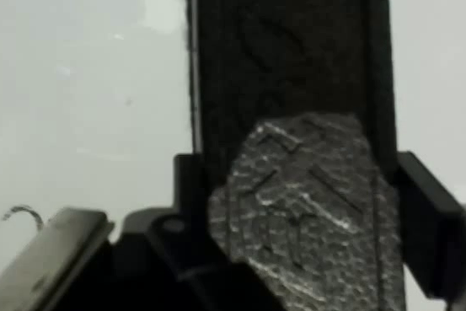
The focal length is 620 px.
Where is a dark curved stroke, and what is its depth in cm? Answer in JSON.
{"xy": [24, 209], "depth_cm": 23.0}
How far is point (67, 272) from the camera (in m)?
0.106
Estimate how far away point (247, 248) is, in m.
0.144
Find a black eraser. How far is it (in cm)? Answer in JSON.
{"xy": [293, 17], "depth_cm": 15.3}
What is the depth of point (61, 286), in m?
0.102
